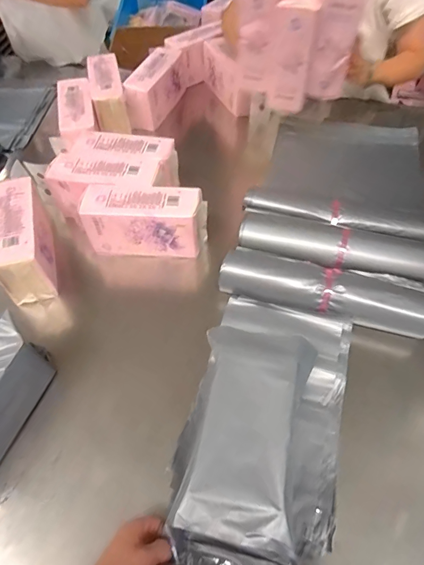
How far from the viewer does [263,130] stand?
48.29 inches

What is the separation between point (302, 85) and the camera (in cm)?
94.6

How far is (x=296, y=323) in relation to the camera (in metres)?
0.754

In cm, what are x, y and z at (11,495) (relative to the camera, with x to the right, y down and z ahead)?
(-31.7, 33.8, 61.6)

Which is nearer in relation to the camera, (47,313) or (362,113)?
(47,313)

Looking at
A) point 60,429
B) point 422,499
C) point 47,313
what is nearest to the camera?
point 422,499

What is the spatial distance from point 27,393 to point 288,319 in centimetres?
48.3

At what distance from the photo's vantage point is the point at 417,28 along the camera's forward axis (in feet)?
3.320

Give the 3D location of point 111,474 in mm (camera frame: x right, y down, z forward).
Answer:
(-165, 317, 641)

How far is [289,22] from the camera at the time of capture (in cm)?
83.2

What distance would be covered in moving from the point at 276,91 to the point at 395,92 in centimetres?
182.9

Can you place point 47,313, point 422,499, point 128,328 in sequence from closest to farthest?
point 422,499, point 128,328, point 47,313

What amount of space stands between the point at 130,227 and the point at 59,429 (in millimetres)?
411

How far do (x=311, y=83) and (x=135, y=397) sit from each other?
829mm

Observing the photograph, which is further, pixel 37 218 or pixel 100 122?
pixel 100 122

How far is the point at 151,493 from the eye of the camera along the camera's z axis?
0.617 m

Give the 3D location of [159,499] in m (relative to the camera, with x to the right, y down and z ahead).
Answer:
(-0.082, 0.341, 0.611)

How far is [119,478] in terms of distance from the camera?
2.090 ft

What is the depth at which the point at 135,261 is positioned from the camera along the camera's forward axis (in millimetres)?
910

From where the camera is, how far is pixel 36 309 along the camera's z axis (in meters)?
0.864

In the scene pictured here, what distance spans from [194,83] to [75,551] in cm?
127.8

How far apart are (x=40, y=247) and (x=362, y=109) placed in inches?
41.52
